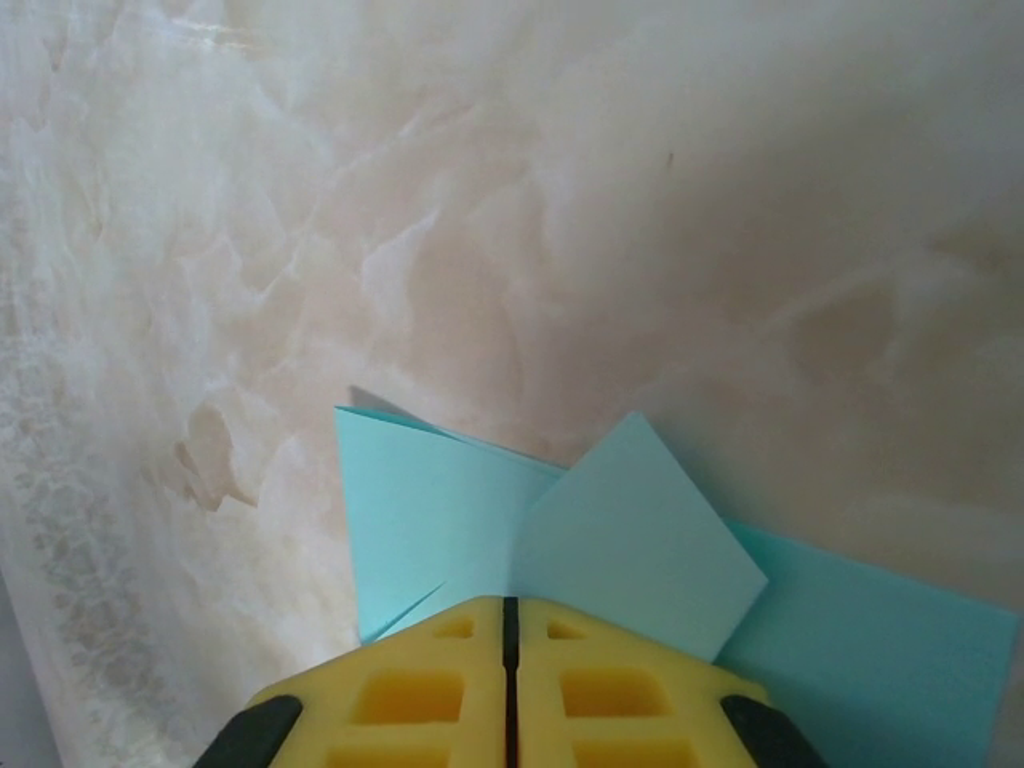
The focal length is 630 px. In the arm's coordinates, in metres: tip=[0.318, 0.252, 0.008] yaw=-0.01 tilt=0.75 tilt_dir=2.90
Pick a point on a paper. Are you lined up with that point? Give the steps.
Paper: pixel (434, 512)
Going straight down, the gripper lands at: (523, 623)
Gap right in the picture ≈ -0.018 m
Gap up in the picture ≈ 0.013 m
Picture right, in the arm's axes = (cos(yaw), sin(yaw)) = (cos(-0.01), sin(-0.01)) = (1.000, -0.010)
Picture up, in the arm's axes = (-sin(yaw), cos(yaw)) = (0.010, 1.000)
Move = gap right × picture right + gap up × picture up = -0.018 × (1.000, -0.010) + 0.013 × (0.010, 1.000) = (-0.018, 0.013) m
Goal = tip + move = (0.318, 0.252) + (-0.018, 0.013) = (0.300, 0.265) m
Distance to move = √((-0.018)² + 0.013²) = 0.022 m
Lined up (within 0.02 m)? 0.022 ≥ 0.02, so no
